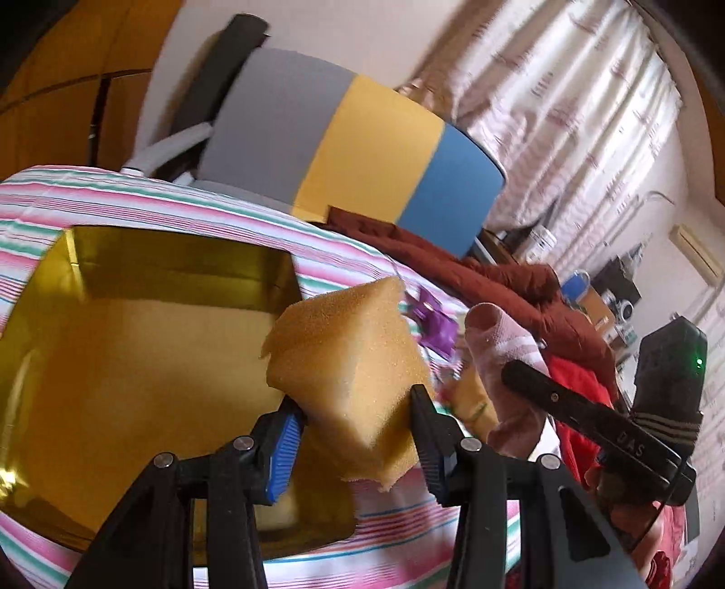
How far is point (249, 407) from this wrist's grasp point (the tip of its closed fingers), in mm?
126

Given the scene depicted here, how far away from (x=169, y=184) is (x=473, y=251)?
1119mm

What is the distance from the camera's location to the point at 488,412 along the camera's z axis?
0.29 meters

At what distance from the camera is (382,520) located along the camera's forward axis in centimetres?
18.5

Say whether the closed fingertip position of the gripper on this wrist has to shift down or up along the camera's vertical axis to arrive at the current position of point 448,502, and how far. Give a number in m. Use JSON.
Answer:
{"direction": "down", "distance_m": 0.019}

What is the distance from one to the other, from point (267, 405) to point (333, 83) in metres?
0.96

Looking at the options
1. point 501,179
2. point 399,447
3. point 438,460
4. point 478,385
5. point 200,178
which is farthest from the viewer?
point 501,179

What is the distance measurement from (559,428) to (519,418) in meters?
0.39

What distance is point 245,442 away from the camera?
7.7cm

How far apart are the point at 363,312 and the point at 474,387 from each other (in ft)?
0.82

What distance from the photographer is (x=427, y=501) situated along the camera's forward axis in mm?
218

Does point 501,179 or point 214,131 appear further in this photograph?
point 501,179

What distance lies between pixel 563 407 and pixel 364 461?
0.12 m

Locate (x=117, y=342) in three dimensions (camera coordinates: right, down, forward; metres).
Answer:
(-0.211, 0.023, 0.177)

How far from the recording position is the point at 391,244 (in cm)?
53.6

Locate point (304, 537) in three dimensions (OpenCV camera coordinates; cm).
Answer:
(-3.8, 16.2, 15.4)

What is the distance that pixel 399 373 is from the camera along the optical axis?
10.9cm

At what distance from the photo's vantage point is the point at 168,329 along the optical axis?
215mm

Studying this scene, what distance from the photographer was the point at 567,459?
0.34 m

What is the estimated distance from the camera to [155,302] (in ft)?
0.73

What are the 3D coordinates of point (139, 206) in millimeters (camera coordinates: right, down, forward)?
(-318, -160, 292)

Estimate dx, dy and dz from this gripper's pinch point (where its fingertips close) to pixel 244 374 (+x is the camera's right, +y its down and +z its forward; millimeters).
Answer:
(-99, 17, 98)

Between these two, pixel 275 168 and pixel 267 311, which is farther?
pixel 275 168

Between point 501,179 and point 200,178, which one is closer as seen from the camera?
point 200,178

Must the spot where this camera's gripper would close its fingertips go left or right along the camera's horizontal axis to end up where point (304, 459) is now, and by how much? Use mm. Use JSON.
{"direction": "left", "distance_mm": 40}

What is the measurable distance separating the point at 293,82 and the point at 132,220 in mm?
746

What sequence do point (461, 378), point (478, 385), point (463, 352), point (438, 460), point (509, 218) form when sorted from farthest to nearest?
point (509, 218) → point (463, 352) → point (461, 378) → point (478, 385) → point (438, 460)
